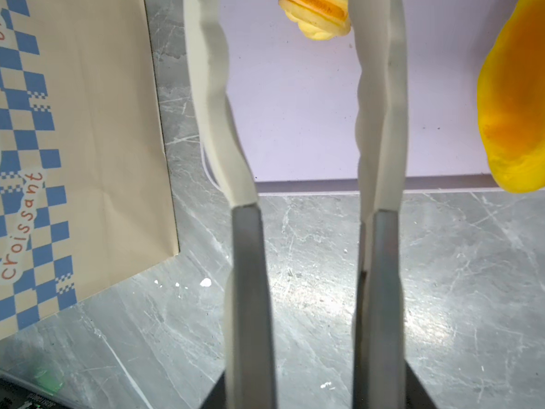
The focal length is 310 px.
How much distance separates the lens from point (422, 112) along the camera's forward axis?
218mm

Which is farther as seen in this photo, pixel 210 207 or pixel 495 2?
pixel 210 207

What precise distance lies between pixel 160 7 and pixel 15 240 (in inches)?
8.66

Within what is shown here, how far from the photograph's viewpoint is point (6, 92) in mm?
208

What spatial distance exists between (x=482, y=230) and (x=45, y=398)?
0.560m

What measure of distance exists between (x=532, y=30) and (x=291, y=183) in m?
0.193

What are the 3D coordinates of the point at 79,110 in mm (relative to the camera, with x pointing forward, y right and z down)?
(248, -140, -66)

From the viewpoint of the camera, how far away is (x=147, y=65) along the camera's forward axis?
31.0cm

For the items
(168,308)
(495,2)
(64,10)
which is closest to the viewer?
(495,2)

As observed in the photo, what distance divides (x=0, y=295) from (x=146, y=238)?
104 mm

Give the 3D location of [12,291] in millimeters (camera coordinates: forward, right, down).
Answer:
(217, -155, 48)

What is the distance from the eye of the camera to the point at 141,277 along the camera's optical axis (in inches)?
14.50

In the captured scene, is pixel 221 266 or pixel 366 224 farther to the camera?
pixel 221 266

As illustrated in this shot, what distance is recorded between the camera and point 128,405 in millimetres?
409

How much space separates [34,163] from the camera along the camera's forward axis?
221 millimetres

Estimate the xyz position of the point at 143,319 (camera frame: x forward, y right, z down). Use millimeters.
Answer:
(377, -139, 118)

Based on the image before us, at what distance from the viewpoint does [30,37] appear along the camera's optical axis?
0.726ft

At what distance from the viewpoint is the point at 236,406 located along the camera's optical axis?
0.067 metres

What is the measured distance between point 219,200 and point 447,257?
0.207 metres

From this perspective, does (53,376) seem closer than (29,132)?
No

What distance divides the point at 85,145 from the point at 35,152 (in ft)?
0.113

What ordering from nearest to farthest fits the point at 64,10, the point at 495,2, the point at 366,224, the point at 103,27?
the point at 366,224 < the point at 495,2 < the point at 64,10 < the point at 103,27

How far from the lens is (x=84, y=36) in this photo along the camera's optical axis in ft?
0.836
